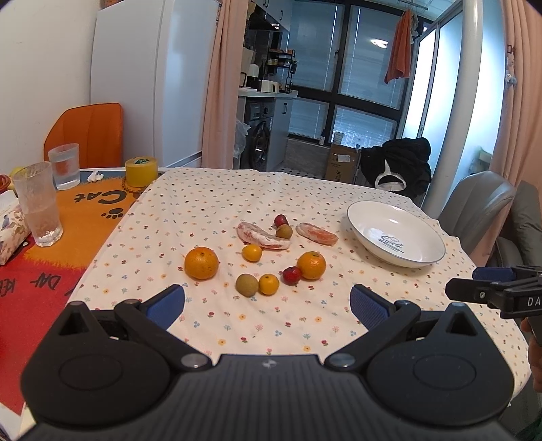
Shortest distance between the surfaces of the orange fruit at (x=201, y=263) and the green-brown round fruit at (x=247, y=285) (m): 0.031
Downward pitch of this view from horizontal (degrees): 30
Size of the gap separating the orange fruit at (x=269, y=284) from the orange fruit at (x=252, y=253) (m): 0.048
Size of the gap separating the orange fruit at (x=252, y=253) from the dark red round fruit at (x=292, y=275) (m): 0.046
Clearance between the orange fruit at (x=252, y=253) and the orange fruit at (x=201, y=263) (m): 0.048
